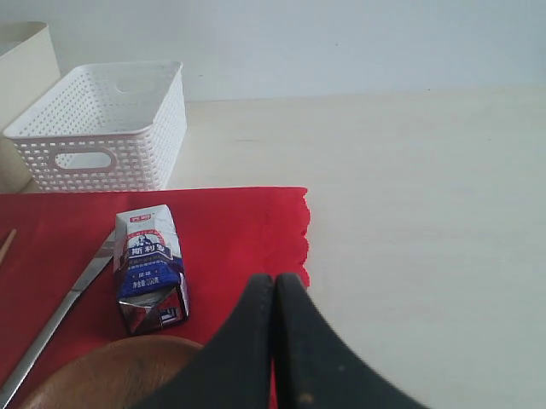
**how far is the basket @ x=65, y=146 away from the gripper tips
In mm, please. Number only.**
361

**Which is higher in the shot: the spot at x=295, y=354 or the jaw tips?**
the jaw tips

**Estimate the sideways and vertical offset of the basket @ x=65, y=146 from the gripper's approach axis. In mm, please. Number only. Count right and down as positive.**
-198, 33

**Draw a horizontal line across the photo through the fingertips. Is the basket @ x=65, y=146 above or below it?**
above

